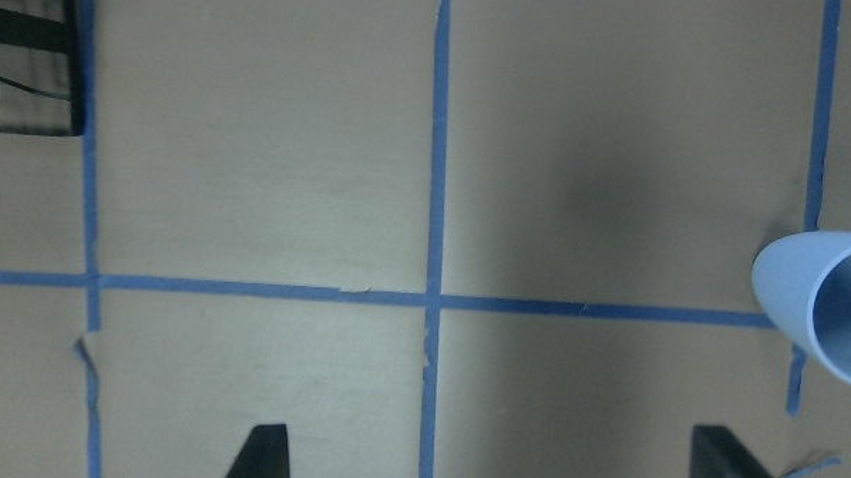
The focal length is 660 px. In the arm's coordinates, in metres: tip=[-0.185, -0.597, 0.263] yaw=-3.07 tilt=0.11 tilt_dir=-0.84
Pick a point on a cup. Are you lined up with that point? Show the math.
Cup: pixel (817, 280)
Going straight down, the gripper lands at: (484, 277)
Error right in the image ≈ 0.166 m
Error up in the image ≈ 0.011 m
Image right, in the arm's axes = (cos(yaw), sin(yaw)) = (cos(-3.07), sin(-3.07)) = (-0.997, -0.072)
Image up, in the arm's axes = (-sin(yaw), cos(yaw)) = (0.072, -0.997)
Move = error right * image right + error up * image up = 0.166 * (-0.997, -0.072) + 0.011 * (0.072, -0.997) = (-0.165, -0.023) m
Target = tip + move = (-0.185, -0.597) + (-0.165, -0.023) = (-0.350, -0.620) m
Distance to move = sqrt((-0.165)^2 + (-0.023)^2) = 0.167 m
Lined up (within 0.02 m)? 0.167 >= 0.02, so no
